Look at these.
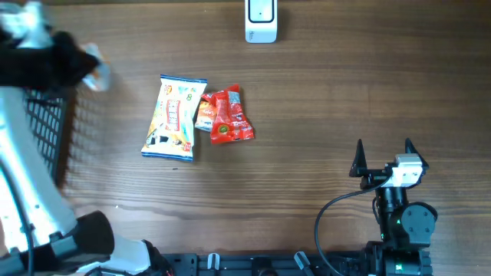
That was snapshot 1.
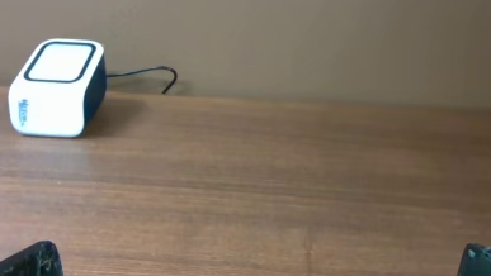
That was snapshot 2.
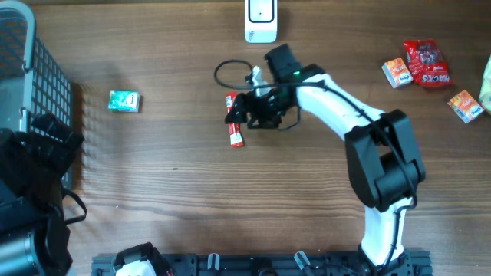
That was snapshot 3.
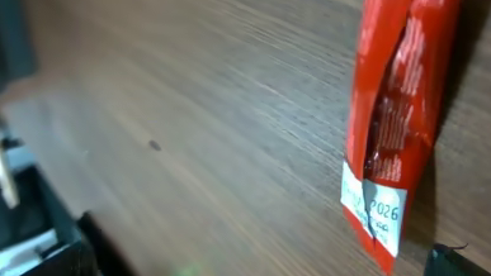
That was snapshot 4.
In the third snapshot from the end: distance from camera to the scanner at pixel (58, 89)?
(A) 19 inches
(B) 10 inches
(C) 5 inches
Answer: (A)
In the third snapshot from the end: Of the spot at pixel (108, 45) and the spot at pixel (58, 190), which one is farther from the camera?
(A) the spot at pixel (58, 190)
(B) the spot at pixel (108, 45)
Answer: (B)
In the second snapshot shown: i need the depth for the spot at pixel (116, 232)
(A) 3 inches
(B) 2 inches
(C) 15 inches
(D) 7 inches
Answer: (C)
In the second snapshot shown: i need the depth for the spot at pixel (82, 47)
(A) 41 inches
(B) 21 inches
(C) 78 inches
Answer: (B)
